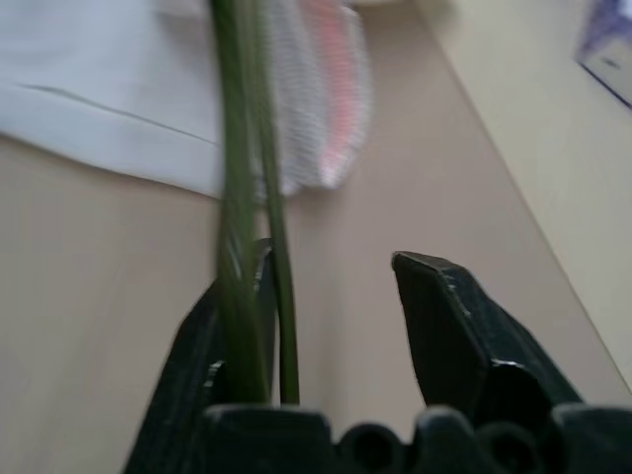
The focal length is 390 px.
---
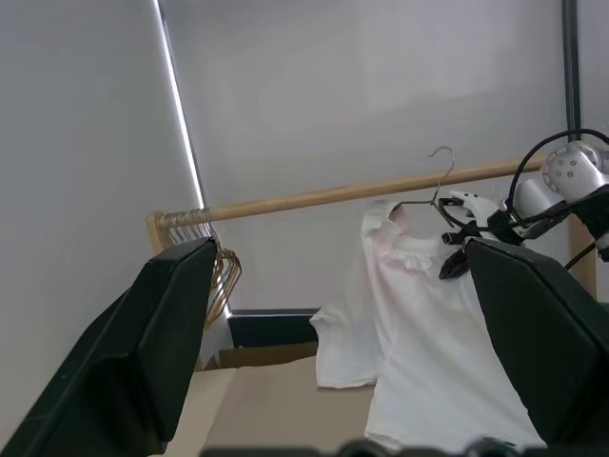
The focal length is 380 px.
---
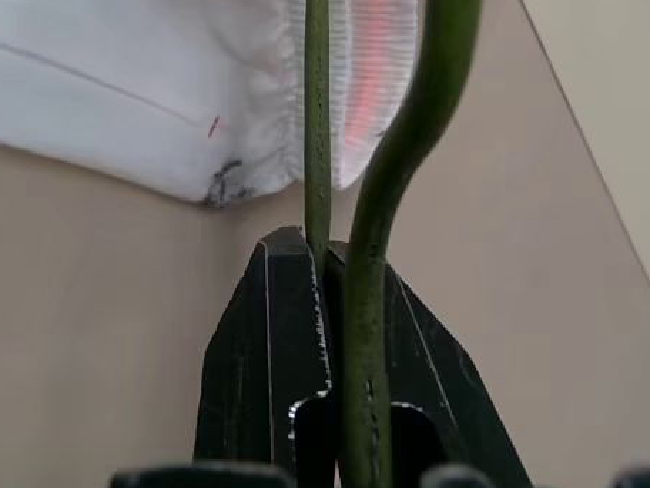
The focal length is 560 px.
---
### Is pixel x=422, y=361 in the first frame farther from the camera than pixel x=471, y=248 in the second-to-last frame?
No.

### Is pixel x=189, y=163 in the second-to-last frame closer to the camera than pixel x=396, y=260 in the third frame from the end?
No.

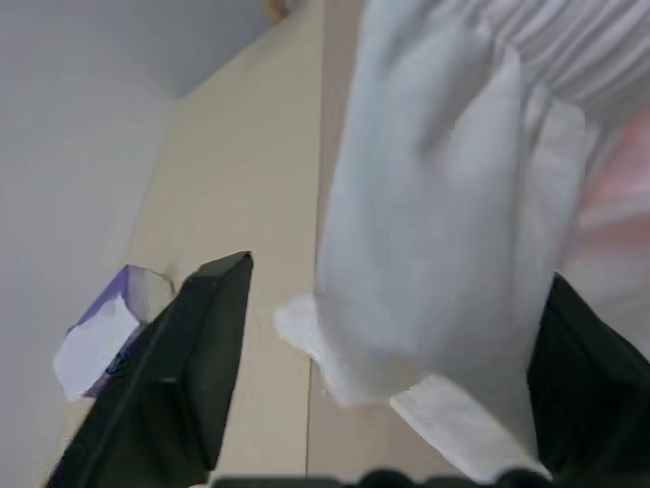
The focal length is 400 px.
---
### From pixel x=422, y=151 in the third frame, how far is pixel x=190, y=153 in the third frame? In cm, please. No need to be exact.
Approximately 15cm.

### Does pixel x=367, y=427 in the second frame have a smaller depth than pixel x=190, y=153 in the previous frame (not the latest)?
No.

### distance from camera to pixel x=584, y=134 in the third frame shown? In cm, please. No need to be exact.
Approximately 33cm.

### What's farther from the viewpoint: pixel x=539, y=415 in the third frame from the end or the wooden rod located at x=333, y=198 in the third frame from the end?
The wooden rod located at x=333, y=198 in the third frame from the end.

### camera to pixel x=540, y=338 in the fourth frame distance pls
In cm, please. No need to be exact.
Approximately 7cm.

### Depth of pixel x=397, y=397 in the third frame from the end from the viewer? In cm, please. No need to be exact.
Approximately 52cm.

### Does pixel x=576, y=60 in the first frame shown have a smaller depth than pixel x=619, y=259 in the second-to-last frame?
No.

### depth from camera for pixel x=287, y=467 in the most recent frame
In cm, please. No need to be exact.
Approximately 26cm.

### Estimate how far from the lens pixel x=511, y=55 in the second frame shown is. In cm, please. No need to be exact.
Approximately 98cm.

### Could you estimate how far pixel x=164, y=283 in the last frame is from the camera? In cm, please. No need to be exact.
Approximately 47cm.

